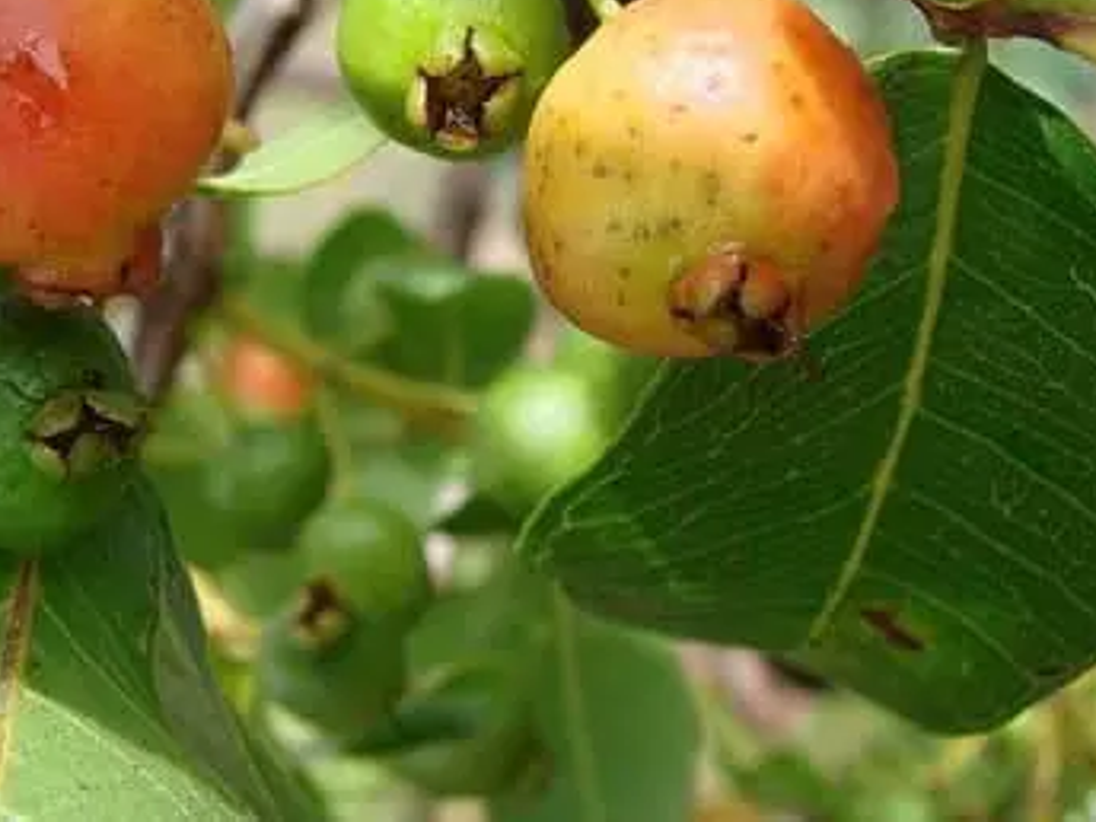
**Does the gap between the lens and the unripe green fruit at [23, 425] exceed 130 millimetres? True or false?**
true

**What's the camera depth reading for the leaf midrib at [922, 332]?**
Looking through the camera, the leaf midrib at [922, 332] is about 286 millimetres away.

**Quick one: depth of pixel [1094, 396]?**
The z-distance from the camera to pixel [1094, 396] is 281 millimetres.

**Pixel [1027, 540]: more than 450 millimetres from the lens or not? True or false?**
false

